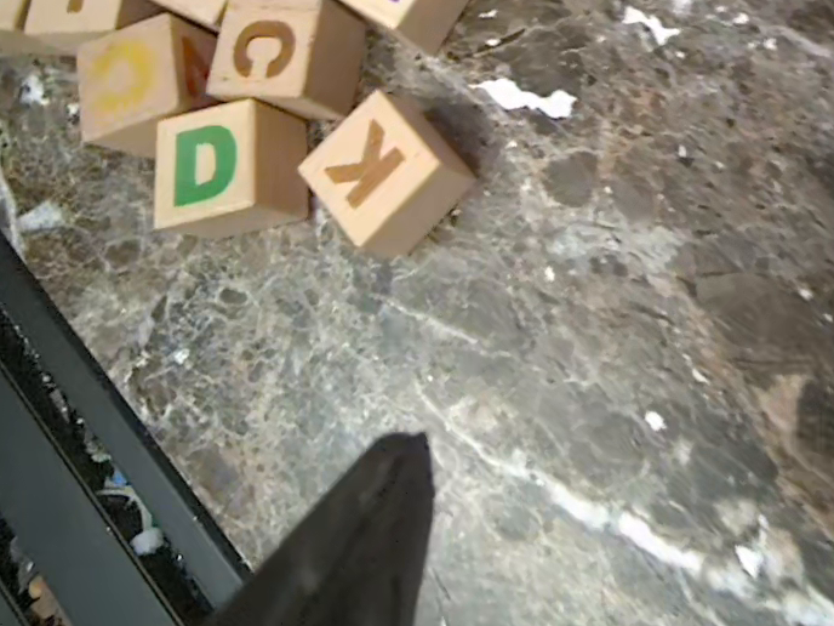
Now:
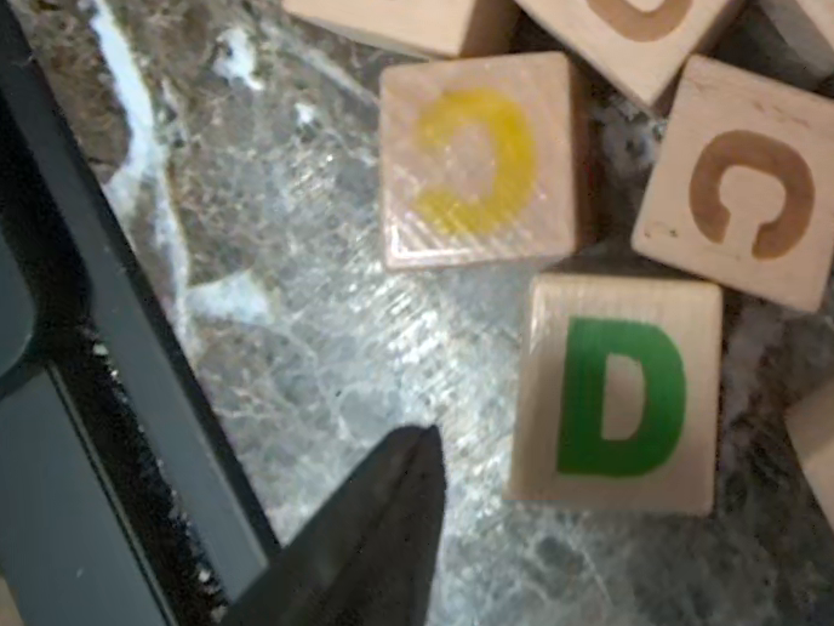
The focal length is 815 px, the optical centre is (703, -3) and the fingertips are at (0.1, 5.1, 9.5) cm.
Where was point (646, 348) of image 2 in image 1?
[215, 136]
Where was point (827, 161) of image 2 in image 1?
[300, 22]
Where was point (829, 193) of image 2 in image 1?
[302, 37]
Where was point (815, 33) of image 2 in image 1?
out of view
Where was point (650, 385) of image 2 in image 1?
[218, 152]
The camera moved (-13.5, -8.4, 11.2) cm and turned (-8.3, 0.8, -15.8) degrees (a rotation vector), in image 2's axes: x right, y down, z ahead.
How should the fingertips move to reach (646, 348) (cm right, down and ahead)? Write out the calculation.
Match in image 1: (215, 136)
Lens distortion: small
Without the rotation = (215, 136) rotated by (8.3, -0.8, 15.8) degrees = (197, -121)
Parallax in y = -121 - 348 = -469 px
Pixels from centre = -121 - (-3) = -118 px
Depth = (focal length * move down - pixels from centre * move ahead) / parallax = (815 * (-8.4) - (-118) * 11.2) / (-469) = (-6846 - (-1321.6)) / (-469) = -5524.4 / (-469) = 11.8 cm
Right of the camera: about -0.8 cm
Down from the camera: about 4.7 cm
From the fingertips = (right, down, depth) - fingertips = (-0.8, 4.7, 11.8) - (0.1, 5.1, 9.5) = (-0.9, -0.4, 2.3) cm
Would closing now pinch that exact spot? no
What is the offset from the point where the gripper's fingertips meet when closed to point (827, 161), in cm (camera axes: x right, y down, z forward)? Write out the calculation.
Match in image 1: (300, 22)
Lens distortion: small
Without the rotation = (300, 22) rotated by (8.3, -0.8, 15.8) degrees = (304, -211)
Parallax in x = 304 - 827 = -523 px
Pixels from centre = 304 - 703 = -399 px
Depth = (focal length * move right - pixels from centre * move ahead) / parallax = (815 * (-13.5) - (-399) * 11.2) / (-523) = (-11002.5 - (-4468.8)) / (-523) = -6533.7 / (-523) = 12.5 cm
Right of the camera: about 1.9 cm
Down from the camera: about 2.3 cm
From the fingertips = (right, down, depth) - fingertips = (1.9, 2.3, 12.5) - (0.1, 5.1, 9.5) = (1.8, -2.8, 3.0) cm
Would closing now pinch that exact spot? no
